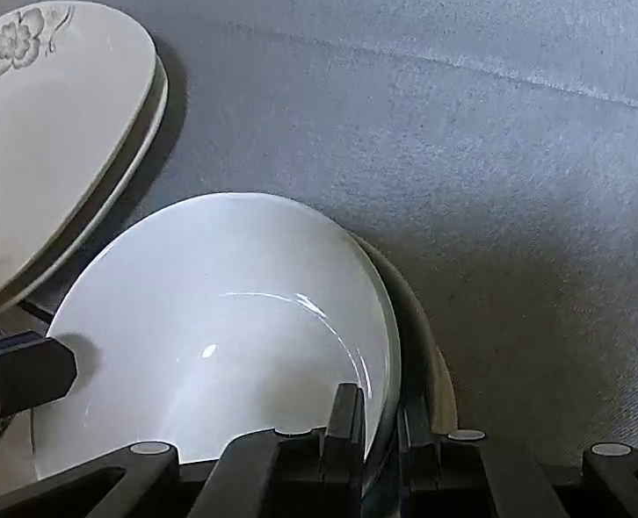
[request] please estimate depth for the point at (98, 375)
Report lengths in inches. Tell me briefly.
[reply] Roughly 7.3 in.
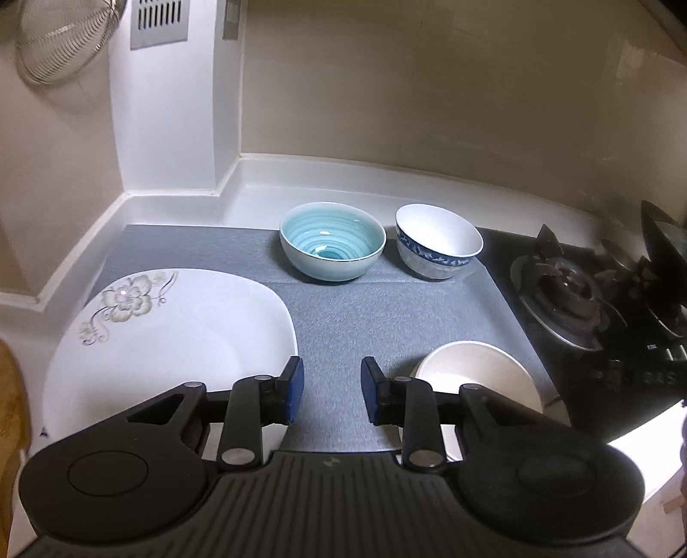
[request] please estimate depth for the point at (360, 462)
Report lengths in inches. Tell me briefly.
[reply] Roughly 2.3 in.
